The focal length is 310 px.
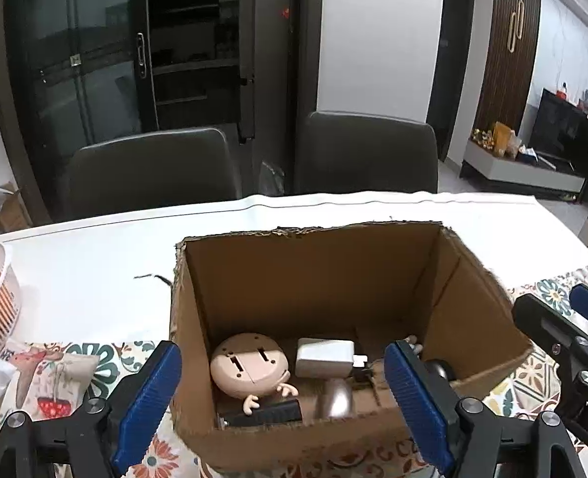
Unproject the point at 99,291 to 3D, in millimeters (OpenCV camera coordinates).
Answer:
(-272, 69, 360)

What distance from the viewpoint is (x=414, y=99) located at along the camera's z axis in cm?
130.9

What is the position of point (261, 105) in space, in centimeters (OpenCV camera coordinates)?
(-16.0, -67.4, 143.0)

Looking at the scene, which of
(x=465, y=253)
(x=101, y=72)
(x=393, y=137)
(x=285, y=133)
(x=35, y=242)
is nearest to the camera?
(x=465, y=253)

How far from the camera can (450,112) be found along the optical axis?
2574 mm

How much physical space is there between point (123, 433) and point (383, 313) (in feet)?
0.989

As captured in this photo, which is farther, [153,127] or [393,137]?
[153,127]

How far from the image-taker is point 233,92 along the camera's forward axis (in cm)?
238.5

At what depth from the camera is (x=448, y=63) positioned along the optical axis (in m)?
2.415

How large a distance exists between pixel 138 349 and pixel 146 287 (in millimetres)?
100

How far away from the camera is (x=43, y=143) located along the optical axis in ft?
3.670

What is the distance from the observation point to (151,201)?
56.8 centimetres

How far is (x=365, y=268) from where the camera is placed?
0.889 feet

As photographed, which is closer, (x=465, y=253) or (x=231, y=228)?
(x=465, y=253)

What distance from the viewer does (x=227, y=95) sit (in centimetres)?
239.8

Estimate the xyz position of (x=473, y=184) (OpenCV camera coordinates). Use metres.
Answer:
(1.636, -0.524, 2.417)

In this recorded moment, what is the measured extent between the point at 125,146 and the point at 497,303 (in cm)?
65.0

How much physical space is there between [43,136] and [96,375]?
1512 millimetres

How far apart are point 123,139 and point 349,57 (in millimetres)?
1024

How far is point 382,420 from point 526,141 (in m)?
3.391

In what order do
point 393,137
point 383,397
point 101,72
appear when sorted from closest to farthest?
point 383,397 → point 393,137 → point 101,72

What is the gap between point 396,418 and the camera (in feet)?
0.473

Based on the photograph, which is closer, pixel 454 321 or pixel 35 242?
pixel 454 321
